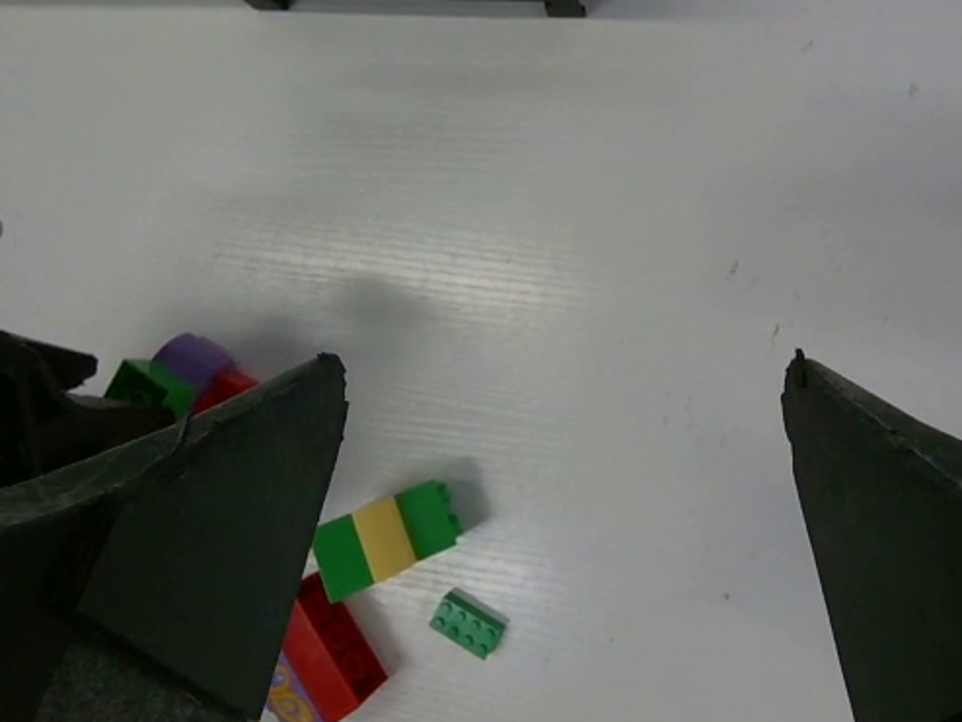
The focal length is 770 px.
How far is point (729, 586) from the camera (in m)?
0.35
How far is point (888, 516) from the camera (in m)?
0.10
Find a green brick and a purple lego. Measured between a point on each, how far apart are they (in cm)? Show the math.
Green brick: at (335, 545), depth: about 32.0 cm
Purple lego: at (189, 353), depth: about 39.2 cm
Gap across the image: about 12.4 cm
Depth gap = 39.2 - 32.0 = 7.2 cm
Distance = sqrt(gap across the image^2 + depth gap^2) = sqrt(12.4^2 + 7.2^2) = 14.3 cm
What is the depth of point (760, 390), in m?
0.36
